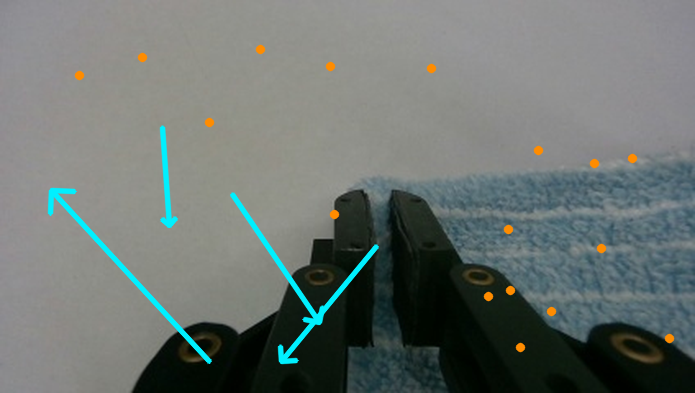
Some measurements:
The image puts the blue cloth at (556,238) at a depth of 10.2 centimeters.
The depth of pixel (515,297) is 6.4 centimeters.
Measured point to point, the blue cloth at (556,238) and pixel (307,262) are 7.8 centimeters apart.
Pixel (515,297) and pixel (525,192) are 5.9 centimeters apart.
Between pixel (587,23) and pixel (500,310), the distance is 18.5 centimeters.
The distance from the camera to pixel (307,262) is 12.4 centimeters.
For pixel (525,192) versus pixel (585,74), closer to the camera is pixel (525,192).
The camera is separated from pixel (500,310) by 6.1 centimeters.
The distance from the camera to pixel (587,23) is 17.7 centimeters.
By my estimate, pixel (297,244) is 12.7 centimeters from the camera.
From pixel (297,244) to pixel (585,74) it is 15.2 centimeters.
